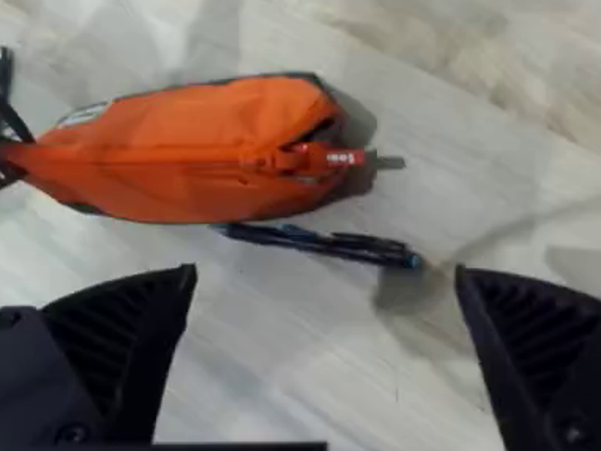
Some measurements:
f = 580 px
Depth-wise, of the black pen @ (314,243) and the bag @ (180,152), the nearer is the bag.
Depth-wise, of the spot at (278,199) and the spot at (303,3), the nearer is the spot at (278,199).
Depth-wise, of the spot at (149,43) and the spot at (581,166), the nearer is the spot at (581,166).
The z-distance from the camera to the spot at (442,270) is 344 mm.
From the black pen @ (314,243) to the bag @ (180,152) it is 108 mm.
